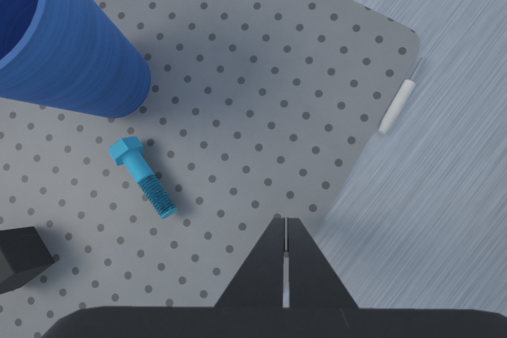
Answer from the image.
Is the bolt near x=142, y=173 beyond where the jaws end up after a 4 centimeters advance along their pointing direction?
No.
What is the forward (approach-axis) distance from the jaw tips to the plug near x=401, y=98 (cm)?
Approximately 3.4 centimeters.
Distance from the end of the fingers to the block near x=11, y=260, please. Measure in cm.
Approximately 16.5 centimeters.
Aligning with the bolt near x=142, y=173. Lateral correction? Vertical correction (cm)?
Left: 9.0 centimeters; up: 2.3 centimeters.
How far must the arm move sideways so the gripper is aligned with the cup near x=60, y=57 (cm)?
Left: 9.6 centimeters.
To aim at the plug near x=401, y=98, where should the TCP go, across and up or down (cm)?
Right: 7.1 centimeters; up: 6.9 centimeters.
